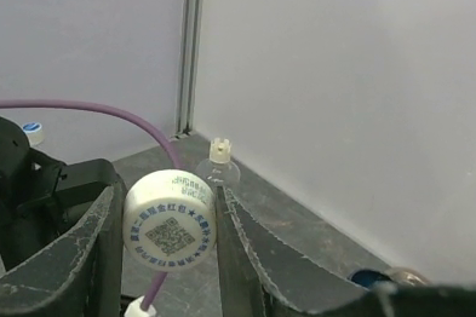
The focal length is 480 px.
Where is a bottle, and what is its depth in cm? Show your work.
Position in the image: (217, 171)
Edges: (209, 158), (240, 175)
Size in the image = sqrt((240 - 209)**2 + (175 - 158)**2) = 35 px
True size ~ 5.7 cm
Distance from the camera = focal length * true size / size in the image = 480 * 5.7 / 35 = 78.2 cm
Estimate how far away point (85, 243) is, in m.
0.098
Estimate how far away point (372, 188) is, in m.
0.799
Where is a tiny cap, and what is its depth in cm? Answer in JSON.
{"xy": [219, 147], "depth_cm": 71.3}
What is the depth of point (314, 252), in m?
0.786
